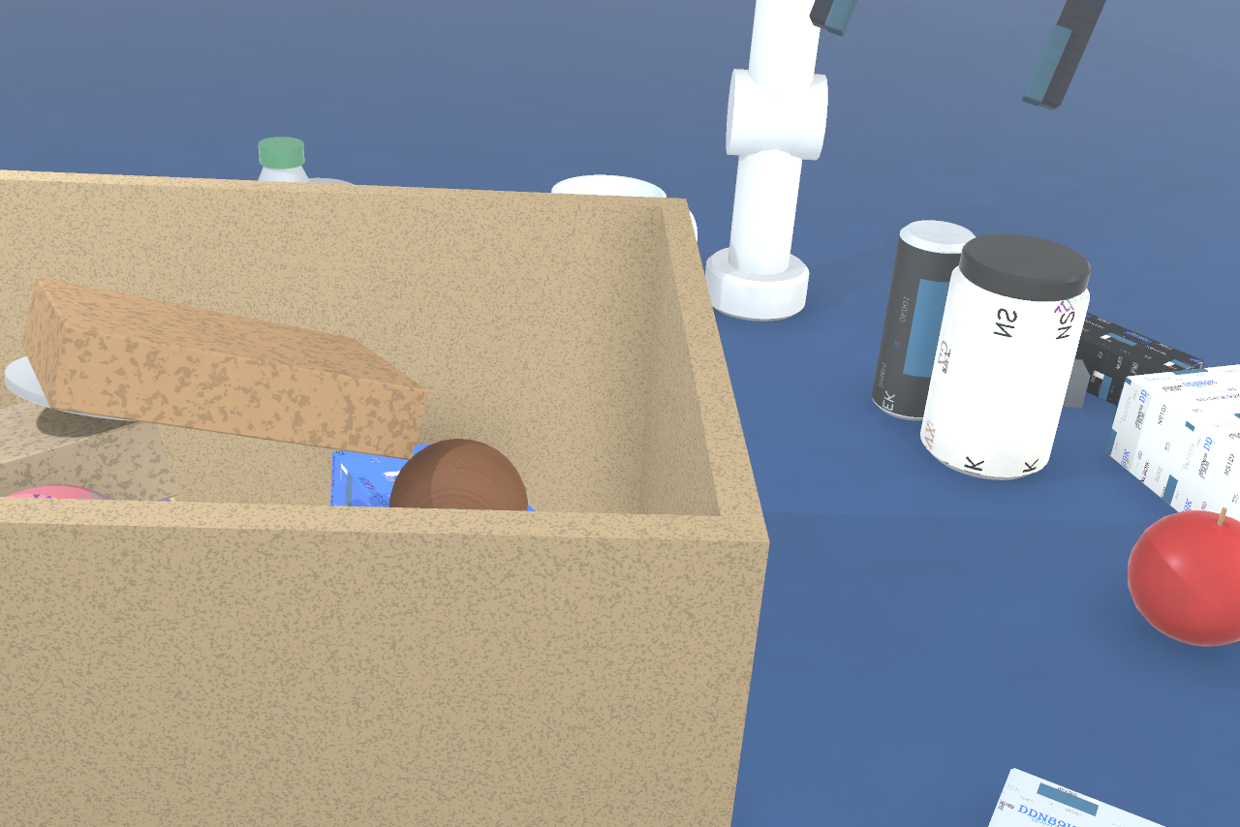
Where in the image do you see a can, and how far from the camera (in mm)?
(915, 315), 875 mm

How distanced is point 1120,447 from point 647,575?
0.59 meters

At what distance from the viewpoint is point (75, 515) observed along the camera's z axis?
37.4 centimetres

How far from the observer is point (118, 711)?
1.327 feet

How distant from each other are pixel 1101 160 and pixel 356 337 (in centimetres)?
112.1

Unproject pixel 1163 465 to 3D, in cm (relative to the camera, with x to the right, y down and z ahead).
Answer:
(35.3, 3.4, 83.6)

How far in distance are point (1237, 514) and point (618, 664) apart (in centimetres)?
53.0

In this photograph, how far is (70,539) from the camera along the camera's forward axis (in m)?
0.37

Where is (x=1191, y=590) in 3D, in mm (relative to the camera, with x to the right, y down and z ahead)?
(298, 92, 672)

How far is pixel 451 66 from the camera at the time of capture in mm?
1704

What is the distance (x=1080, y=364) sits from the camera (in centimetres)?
95.1

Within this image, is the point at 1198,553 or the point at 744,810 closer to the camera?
the point at 744,810

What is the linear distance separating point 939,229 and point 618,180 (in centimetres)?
27.2

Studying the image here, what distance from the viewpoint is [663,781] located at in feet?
1.40

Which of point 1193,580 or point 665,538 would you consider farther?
point 1193,580

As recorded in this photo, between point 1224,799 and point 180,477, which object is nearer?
point 1224,799

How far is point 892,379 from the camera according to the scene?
0.91 m

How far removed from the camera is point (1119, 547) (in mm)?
788
